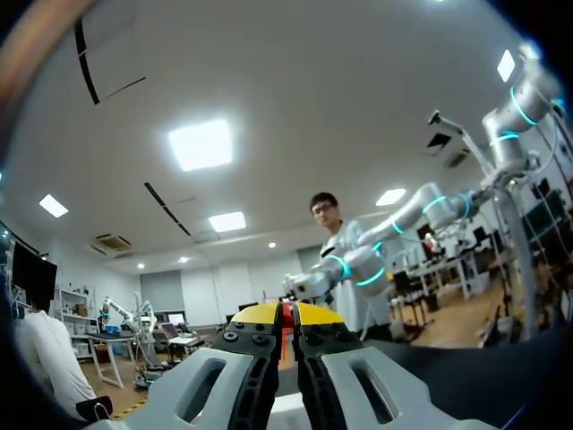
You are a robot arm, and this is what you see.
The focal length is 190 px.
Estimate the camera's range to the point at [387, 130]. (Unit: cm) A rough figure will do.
roughly 213 centimetres

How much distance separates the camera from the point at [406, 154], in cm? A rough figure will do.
roughly 270 centimetres

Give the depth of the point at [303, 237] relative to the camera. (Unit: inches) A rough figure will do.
roughly 193 inches

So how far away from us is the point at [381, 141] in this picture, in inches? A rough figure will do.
roughly 92 inches

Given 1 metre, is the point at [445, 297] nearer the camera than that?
no

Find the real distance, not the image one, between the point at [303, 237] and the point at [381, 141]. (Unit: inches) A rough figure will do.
roughly 125 inches

